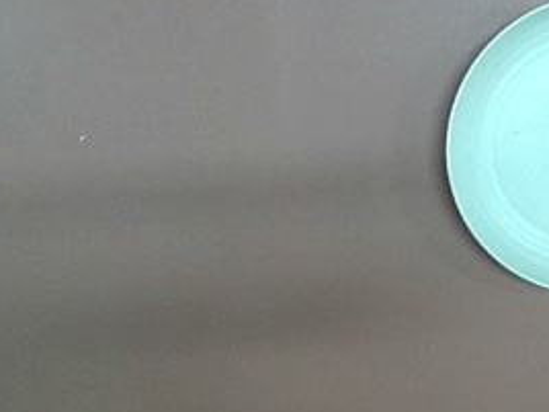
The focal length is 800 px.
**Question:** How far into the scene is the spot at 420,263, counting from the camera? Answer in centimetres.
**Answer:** 62.0 cm, roughly.

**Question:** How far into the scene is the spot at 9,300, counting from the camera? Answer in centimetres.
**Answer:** 69.9 cm, roughly.

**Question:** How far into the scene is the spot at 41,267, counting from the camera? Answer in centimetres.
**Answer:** 68.7 cm, roughly.

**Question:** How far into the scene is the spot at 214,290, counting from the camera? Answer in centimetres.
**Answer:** 65.9 cm, roughly.

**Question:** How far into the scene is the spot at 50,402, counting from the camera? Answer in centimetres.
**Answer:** 70.7 cm, roughly.

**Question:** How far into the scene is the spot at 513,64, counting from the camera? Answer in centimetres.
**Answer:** 57.0 cm, roughly.

